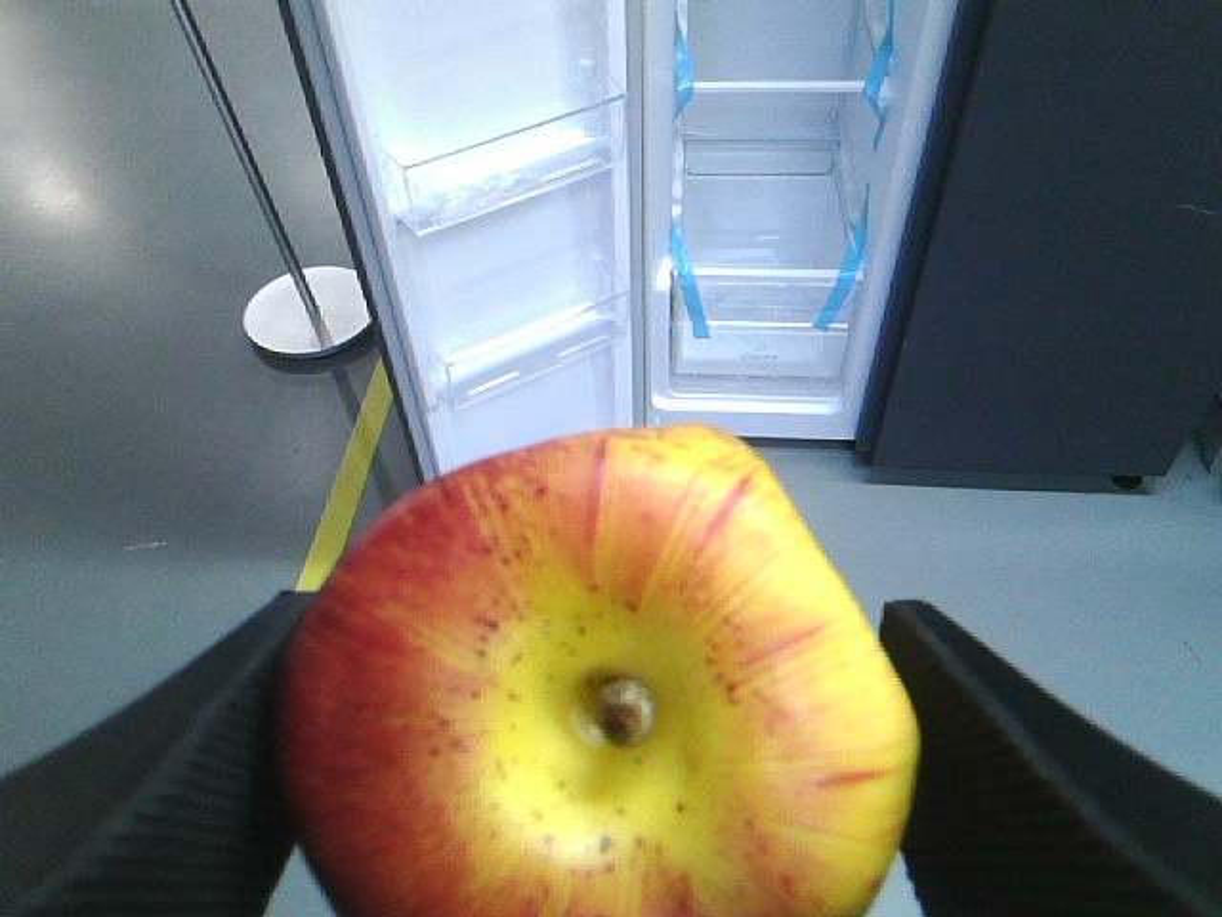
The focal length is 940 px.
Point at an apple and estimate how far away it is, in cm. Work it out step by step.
Location: (592, 686)
Edge pixels: (285, 671), (892, 671)
Span in the image = 892 − 285 = 607 px
True span ≈ 6.3 cm
Distance = focal length × true span / span in the image = 940 × 6.3 / 607 = 9.8 cm
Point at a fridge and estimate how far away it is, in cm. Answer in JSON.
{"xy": [625, 211], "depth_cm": 119.9}
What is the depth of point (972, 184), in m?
1.172
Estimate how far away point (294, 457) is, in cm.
170.1
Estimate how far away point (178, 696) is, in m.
0.092
